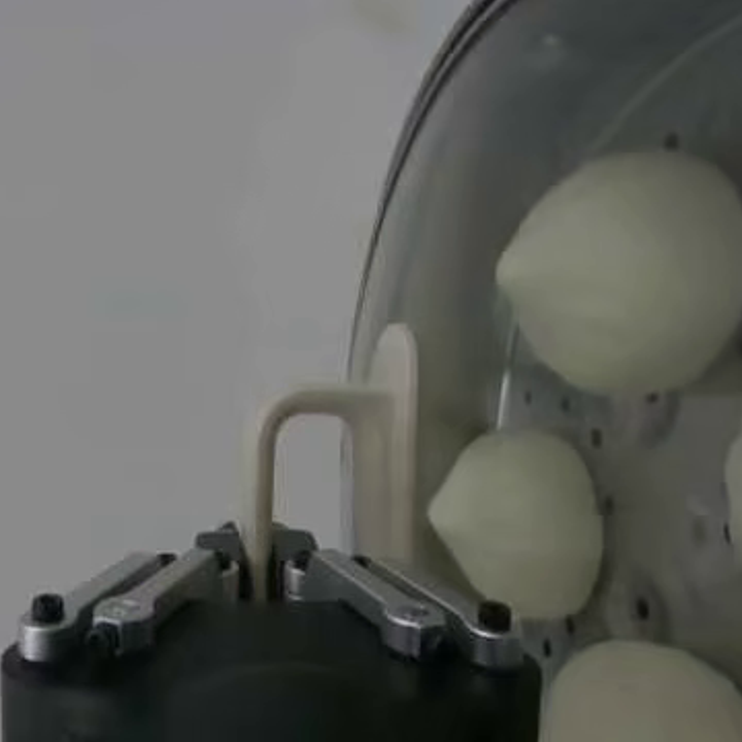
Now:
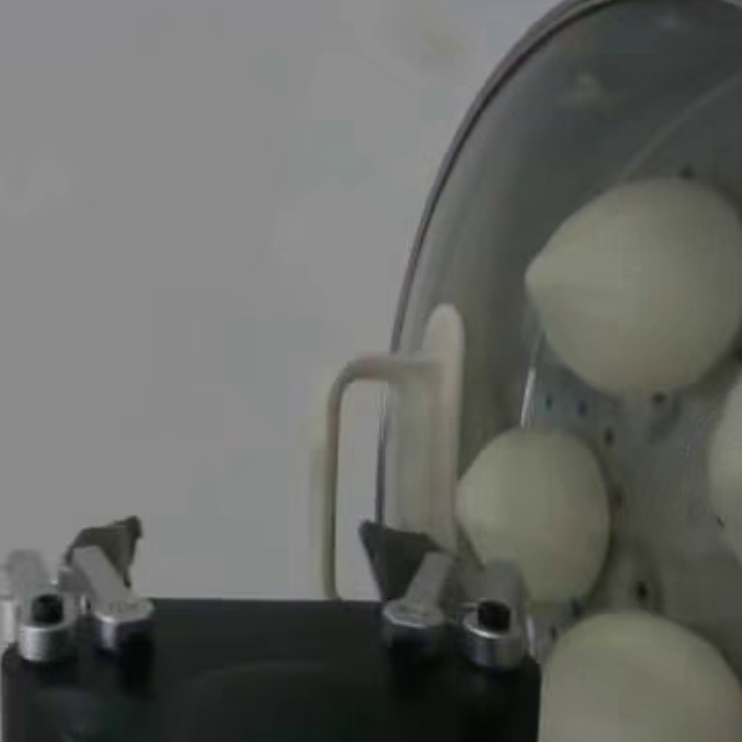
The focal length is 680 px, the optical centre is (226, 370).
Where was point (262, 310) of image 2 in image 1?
[221, 304]
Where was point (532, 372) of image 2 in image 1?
[507, 371]
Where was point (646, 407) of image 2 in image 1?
[638, 407]
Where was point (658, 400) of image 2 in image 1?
[652, 400]
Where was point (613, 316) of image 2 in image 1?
[598, 309]
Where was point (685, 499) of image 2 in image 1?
[686, 509]
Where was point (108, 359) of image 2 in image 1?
[60, 367]
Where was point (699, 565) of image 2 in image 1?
[707, 583]
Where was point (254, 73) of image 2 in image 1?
[197, 50]
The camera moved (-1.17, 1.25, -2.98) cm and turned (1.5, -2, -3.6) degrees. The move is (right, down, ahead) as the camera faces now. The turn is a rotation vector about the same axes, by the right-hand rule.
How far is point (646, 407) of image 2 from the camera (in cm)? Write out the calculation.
Match in image 1: (638, 407)
Lens distortion: small
Corrected for the turn = (638, 407) rotated by (-1.5, 2, 3.6) degrees = (668, 453)
Disparity in y = 453 - 407 = 46 px
Pixels from centre = 453 - 370 = 83 px
Depth = (focal length · move down - pixels from centre · move ahead) / disparity = (680 · 1.25 - 83 · (-2.98)) / 46 = (850 - (-247.34)) / 46 = 1097.34 / 46 = 23.9 cm
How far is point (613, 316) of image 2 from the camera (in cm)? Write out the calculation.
Match in image 1: (598, 309)
Lens distortion: small
Corrected for the turn = (598, 309) rotated by (-1.5, 2, 3.6) degrees = (631, 350)
Disparity in y = 350 - 316 = 34 px
Pixels from centre = 350 - 370 = -20 px
Depth = (focal length · move down - pixels from centre · move ahead) / disparity = (680 · 1.25 - (-20) · (-2.98)) / 34 = (850 - 59.6) / 34 = 790.4 / 34 = 23.2 cm
